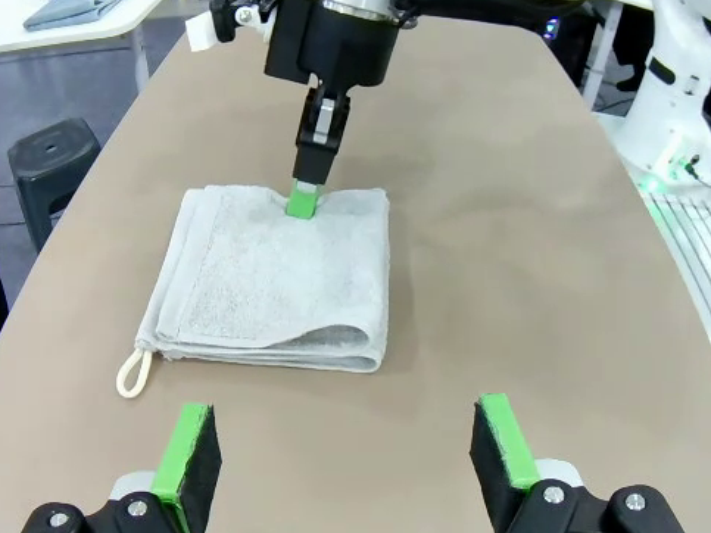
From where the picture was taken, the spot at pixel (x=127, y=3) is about 92.5 cm away.
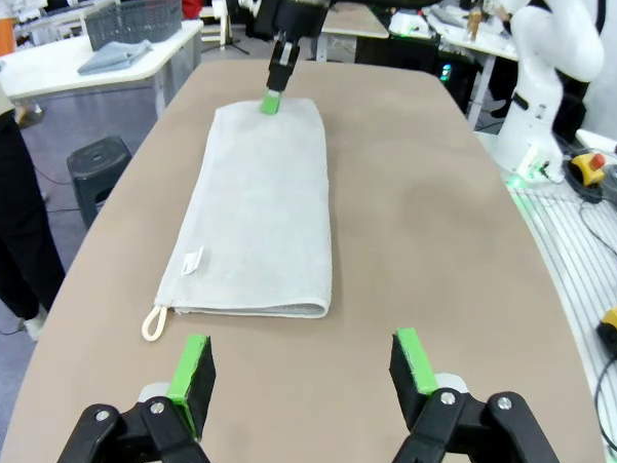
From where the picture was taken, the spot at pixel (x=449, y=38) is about 161.3 cm away.
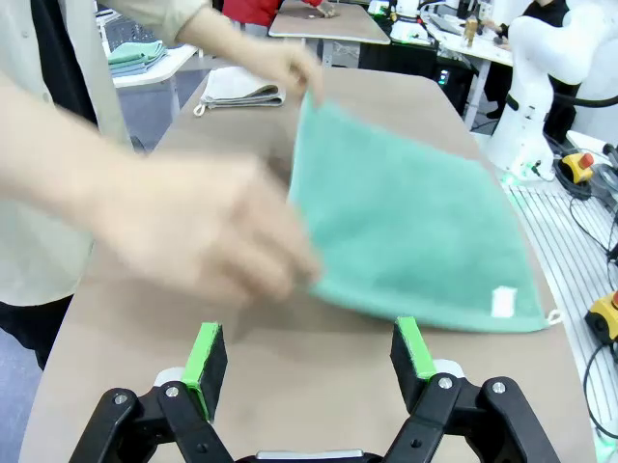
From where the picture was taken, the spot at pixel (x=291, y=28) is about 157.5 cm away.
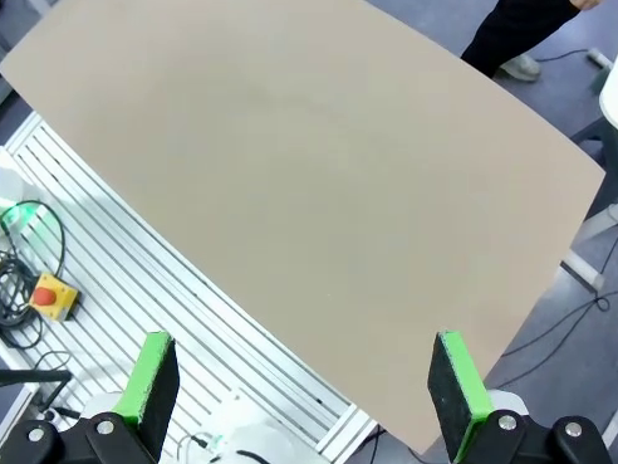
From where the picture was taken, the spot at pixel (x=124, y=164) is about 76.7 cm away.
